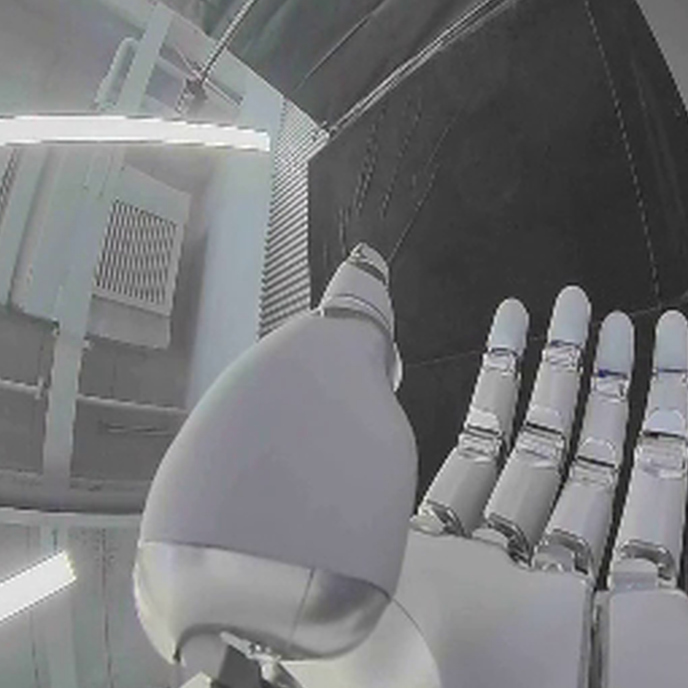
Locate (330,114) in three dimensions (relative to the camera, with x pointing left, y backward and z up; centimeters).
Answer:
(6.9, -138.5, 73.9)

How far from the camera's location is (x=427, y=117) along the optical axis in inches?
37.51

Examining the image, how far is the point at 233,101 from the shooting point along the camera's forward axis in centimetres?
244.0

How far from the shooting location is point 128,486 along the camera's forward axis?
5.633 feet

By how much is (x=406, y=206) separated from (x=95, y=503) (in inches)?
68.42

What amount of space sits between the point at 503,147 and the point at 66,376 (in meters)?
1.992

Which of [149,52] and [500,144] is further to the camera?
[149,52]

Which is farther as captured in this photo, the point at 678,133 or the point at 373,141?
the point at 373,141

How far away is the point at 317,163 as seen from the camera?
4.328 ft

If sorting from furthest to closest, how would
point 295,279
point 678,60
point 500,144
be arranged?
point 295,279
point 500,144
point 678,60

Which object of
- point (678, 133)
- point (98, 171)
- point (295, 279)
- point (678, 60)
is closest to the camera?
point (678, 60)

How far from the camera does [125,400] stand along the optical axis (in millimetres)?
1880

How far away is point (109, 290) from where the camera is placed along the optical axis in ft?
6.030

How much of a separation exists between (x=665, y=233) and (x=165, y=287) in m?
2.272

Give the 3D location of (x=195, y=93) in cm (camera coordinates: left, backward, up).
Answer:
(43.7, -92.0, 55.9)

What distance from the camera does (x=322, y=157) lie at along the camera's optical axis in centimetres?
129.9

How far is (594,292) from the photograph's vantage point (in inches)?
24.27

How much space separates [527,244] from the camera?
729mm

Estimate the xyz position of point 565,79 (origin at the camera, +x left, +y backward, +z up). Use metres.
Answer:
(-0.493, -0.655, 0.485)

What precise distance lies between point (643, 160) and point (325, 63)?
1.082 m

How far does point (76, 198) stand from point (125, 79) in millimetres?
679

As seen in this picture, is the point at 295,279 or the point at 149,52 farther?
the point at 149,52

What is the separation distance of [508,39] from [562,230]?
46.1 cm
